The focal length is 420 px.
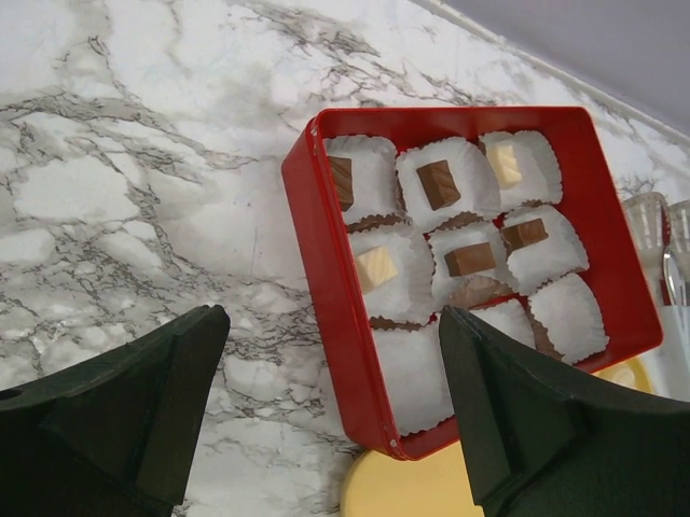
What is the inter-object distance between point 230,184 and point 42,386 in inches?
8.14

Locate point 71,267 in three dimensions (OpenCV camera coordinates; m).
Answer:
(-0.149, 0.002, 0.225)

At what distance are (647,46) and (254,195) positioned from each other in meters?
0.42

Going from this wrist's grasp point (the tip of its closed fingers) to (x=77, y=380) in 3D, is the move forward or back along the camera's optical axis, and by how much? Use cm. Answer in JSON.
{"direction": "back", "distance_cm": 6.8}

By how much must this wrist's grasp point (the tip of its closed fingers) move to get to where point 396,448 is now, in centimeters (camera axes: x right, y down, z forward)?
(3.1, 7.5, 6.5)

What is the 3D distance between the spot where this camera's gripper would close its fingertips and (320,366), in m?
0.13

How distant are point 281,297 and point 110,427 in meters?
0.19

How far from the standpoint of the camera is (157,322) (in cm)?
23.7

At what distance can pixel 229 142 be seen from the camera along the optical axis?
0.28 m

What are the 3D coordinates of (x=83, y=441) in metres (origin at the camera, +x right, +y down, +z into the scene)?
(-0.046, 0.031, 0.072)

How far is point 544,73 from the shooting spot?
0.43 metres

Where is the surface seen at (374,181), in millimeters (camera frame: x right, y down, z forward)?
(19, -60, 307)

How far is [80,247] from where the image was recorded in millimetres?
229

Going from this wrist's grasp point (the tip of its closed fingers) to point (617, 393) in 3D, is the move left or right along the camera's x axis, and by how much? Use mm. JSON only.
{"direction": "right", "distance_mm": 53}

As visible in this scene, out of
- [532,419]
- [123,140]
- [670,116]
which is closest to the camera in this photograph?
[532,419]

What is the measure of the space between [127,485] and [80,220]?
191 mm

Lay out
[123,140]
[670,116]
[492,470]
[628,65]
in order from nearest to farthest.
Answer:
1. [492,470]
2. [123,140]
3. [628,65]
4. [670,116]

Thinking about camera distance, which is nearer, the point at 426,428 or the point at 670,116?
the point at 426,428

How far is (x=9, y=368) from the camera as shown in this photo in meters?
0.21

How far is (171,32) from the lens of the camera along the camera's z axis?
276 millimetres

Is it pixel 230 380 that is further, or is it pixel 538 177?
pixel 538 177

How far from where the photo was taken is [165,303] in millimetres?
241

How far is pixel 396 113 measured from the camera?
0.26 meters

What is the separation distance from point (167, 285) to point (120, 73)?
0.444ft

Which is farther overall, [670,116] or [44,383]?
[670,116]

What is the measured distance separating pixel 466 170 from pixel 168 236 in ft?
0.74

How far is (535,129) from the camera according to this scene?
363 millimetres
